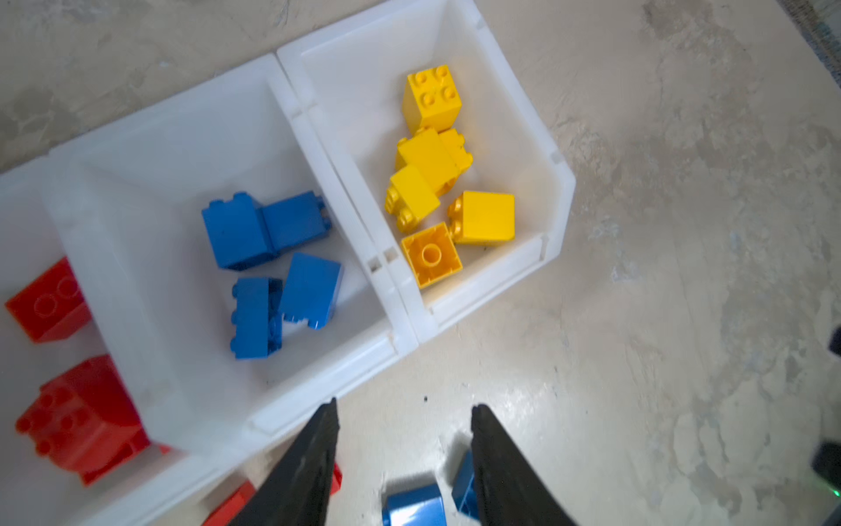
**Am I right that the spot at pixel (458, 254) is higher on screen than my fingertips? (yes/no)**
Yes.

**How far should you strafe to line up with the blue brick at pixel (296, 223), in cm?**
Left by 7.6 centimeters.

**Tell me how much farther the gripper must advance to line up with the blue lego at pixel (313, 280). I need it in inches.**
4.1 inches.

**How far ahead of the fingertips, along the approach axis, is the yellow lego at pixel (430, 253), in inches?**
4.6 inches.

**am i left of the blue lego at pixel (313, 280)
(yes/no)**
No.

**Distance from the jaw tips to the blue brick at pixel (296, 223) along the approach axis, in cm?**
13.7 centimeters.

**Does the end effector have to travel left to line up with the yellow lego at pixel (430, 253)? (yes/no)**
No.

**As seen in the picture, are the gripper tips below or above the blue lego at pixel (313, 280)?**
Below.

